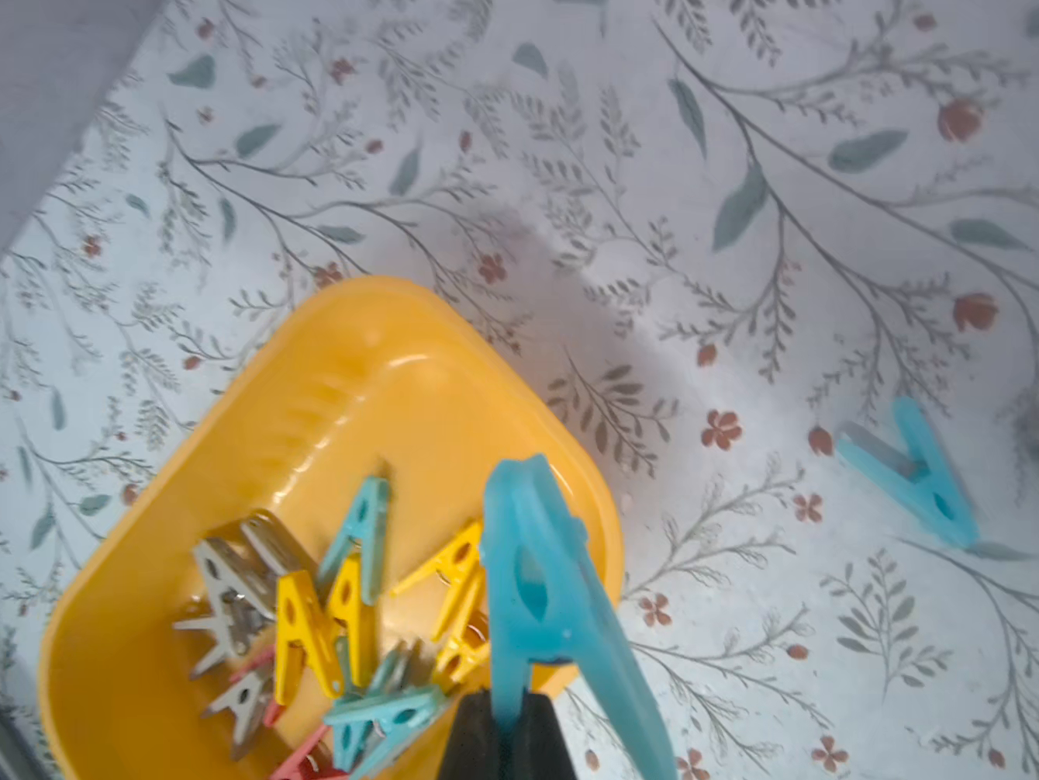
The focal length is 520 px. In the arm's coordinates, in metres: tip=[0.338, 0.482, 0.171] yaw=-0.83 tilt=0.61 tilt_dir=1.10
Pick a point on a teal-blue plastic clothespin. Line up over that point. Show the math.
Teal-blue plastic clothespin: at (540, 587)
Where the gripper would land: (584, 586)
Offset right in the image ~ 0.008 m, ignoring height (the point only appears left of the landing spot because of the viewpoint)
Offset up in the image ~ 0.025 m
Image right, in the arm's axes = (cos(yaw), sin(yaw)) = (cos(-0.83), sin(-0.83)) = (0.675, -0.738)
Image up, in the arm's axes = (-sin(yaw), cos(yaw)) = (0.738, 0.675)
Move = offset right * image right + offset up * image up = 0.008 * (0.675, -0.738) + 0.025 * (0.738, 0.675) = (0.024, 0.011) m
New position = tip + move = (0.338, 0.482) + (0.024, 0.011) = (0.362, 0.493) m
Length of the move = sqrt(0.024**2 + 0.011**2) = 0.026 m
Lined up before moving (within 0.02 m)? 0.026 >= 0.02, so no
